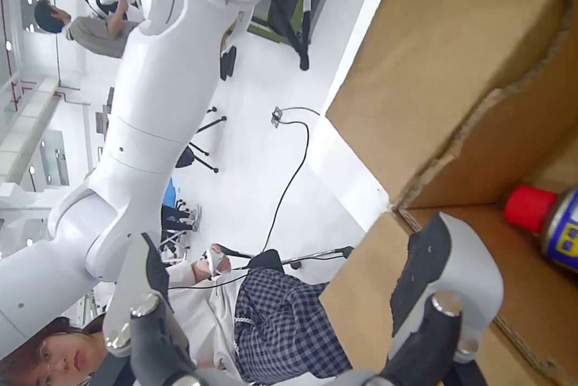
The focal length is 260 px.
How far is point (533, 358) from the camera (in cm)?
11.3
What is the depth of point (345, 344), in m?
0.219
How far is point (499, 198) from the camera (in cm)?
23.3
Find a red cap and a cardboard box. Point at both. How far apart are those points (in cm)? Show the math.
Red cap: at (528, 205), depth ≈ 19.0 cm
Cardboard box: at (496, 71), depth ≈ 12.3 cm
Offset across the image ≈ 10.2 cm
Depth offset = 19.0 − 12.3 = 6.7 cm
Distance = √(offset across the image² + depth offset²) = √(10.2² + 6.7²) = 12.2 cm
